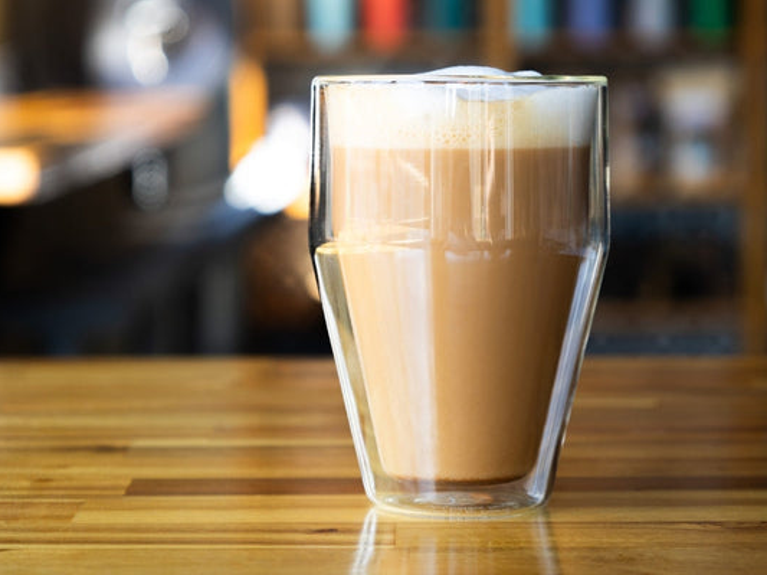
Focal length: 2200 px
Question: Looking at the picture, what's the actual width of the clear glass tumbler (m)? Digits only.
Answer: 0.081

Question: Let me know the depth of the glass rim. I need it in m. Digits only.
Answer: 0.630

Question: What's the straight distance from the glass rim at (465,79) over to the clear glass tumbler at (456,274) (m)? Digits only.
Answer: 0.056

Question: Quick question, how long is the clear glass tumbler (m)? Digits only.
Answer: 0.125

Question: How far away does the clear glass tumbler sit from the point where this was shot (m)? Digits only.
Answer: 0.633

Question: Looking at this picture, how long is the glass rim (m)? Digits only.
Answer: 0.084

